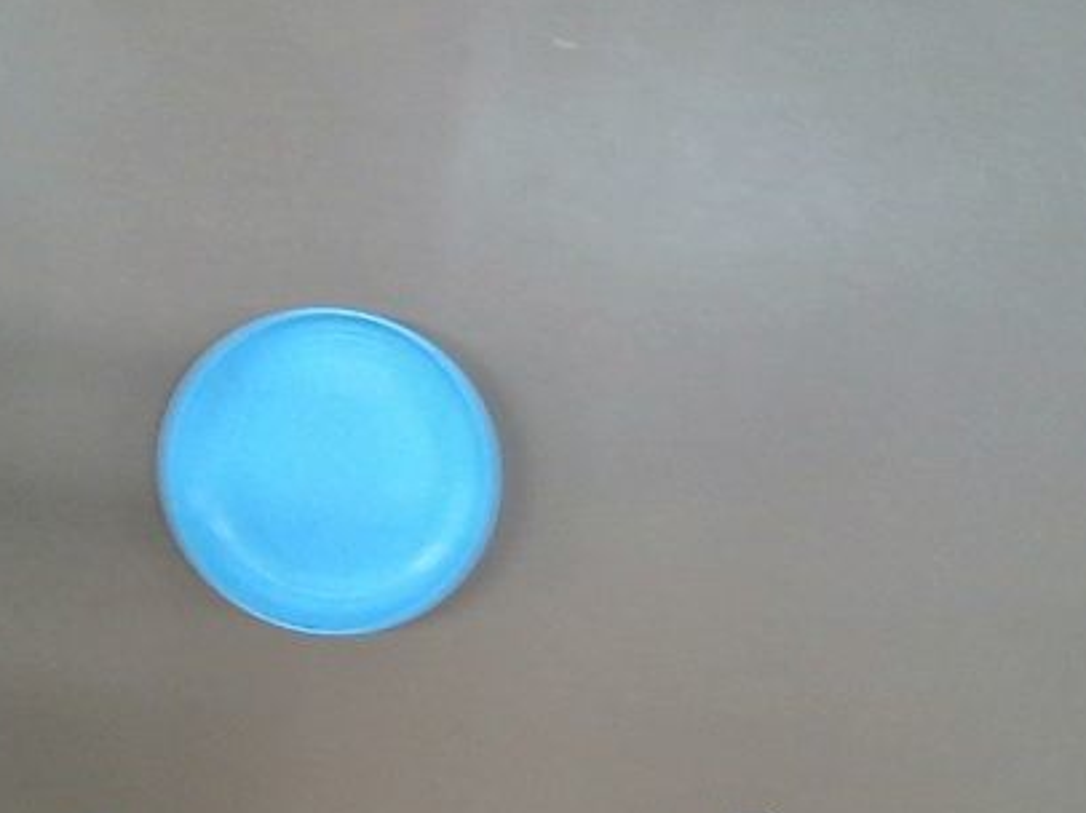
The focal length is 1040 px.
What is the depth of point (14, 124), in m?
0.60
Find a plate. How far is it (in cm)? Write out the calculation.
Pixel: (327, 450)
Opposite edges: (159, 472), (498, 472)
Size in the image = 498 − 159 = 339 px
Physical size ≈ 20.1 cm
Distance from the camera = focal length × physical size / size in the image = 1040 × 20.1 / 339 = 61.7 cm
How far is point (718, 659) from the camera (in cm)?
65.5
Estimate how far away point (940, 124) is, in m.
0.59
